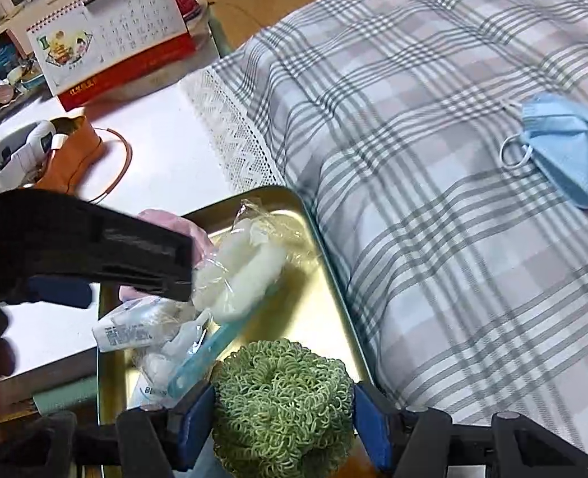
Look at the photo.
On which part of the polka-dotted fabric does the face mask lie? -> The fabric is not polka-dotted but checked, and the face mask lies towards its right-hand side.
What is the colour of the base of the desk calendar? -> The base of the desk calendar is red.
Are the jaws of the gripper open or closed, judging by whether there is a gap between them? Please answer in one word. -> Open
How far is the blue face mask at column 562, row 148 from where the picture was taken in millimetres? Return JSON. -> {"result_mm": 231}
Estimate the distance that separates the green scrubber at column 282, row 418 and the spot at column 242, row 272. I need it in millimetres. Return JSON. -> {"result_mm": 200}
For this image, is the camera closer to the spot at pixel column 69, row 182 or not, when compared with the checked bedspread at column 500, row 255? Return JSON. -> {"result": false}
